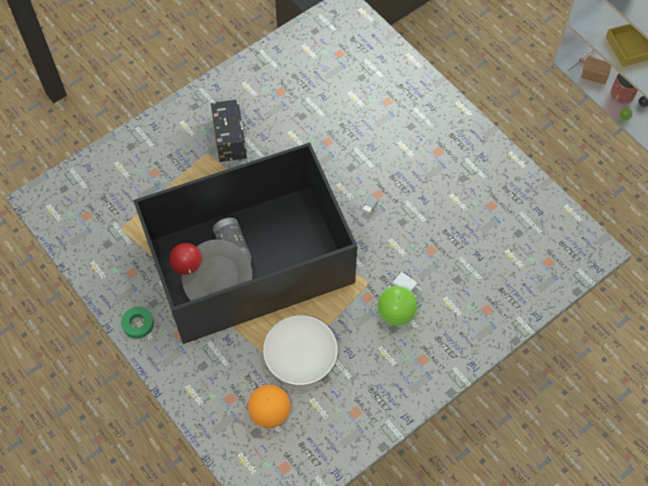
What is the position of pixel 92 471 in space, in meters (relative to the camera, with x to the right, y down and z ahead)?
(-0.658, 0.651, 2.845)

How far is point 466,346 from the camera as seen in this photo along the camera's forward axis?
6.694 ft

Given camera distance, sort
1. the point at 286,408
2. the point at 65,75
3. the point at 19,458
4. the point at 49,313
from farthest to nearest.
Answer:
the point at 65,75 > the point at 49,313 > the point at 19,458 > the point at 286,408

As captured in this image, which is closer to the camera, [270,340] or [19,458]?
[270,340]

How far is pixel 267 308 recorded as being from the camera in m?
2.045

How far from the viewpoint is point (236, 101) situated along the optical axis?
2237 mm

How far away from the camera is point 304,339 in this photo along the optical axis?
6.697 ft

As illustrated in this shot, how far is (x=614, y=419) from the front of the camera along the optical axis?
9.562 feet

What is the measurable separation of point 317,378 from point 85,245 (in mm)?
590

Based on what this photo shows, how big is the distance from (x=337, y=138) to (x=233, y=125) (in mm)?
240

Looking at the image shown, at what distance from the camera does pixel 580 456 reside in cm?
286.4

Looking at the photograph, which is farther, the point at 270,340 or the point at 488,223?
the point at 488,223

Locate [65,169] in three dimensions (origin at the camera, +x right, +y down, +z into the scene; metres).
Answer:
(-0.579, -0.164, 2.236)

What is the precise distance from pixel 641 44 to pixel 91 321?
6.470 ft

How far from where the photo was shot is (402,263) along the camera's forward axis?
2.127 metres

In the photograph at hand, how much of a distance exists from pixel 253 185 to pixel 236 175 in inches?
2.84

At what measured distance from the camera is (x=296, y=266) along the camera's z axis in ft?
6.342
